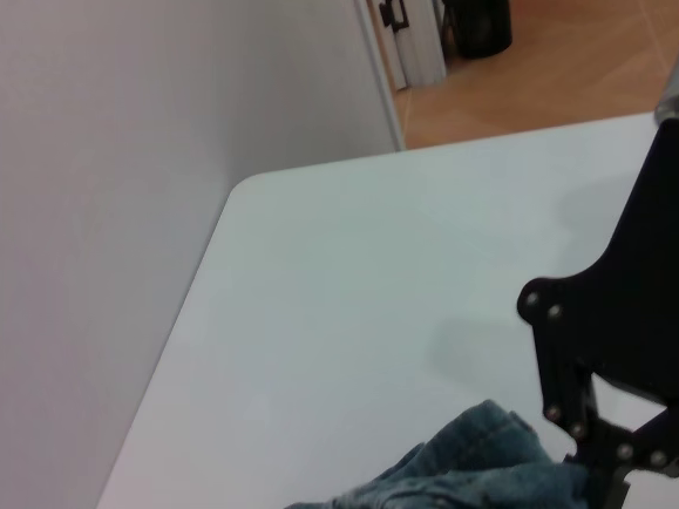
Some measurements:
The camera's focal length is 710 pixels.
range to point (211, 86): 68.0 centimeters
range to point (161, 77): 59.1 centimeters
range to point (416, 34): 211.0 centimeters
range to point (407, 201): 59.8 centimeters
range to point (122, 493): 46.0 centimeters
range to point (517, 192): 56.4 centimeters
